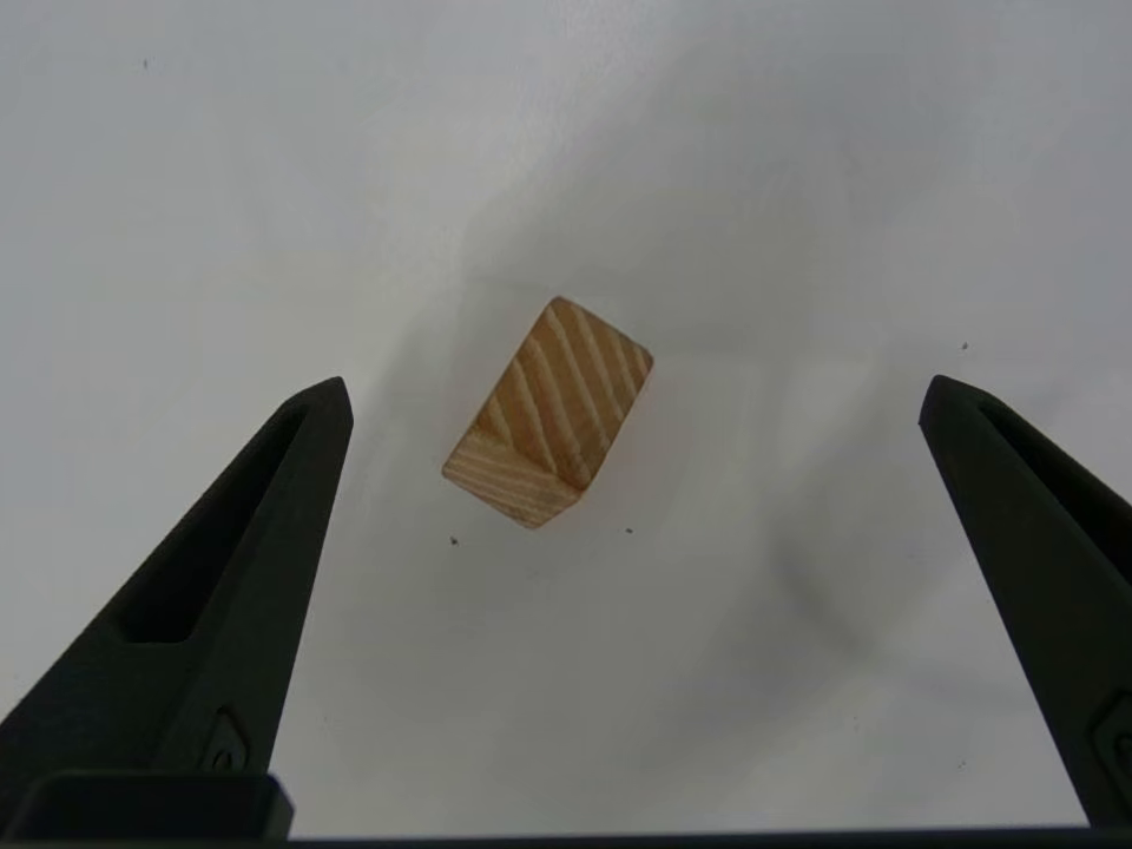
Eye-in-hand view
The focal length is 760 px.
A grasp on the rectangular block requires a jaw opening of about 2.5 cm.
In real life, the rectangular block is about 4.7 cm long.
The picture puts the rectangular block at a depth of 14.5 cm.
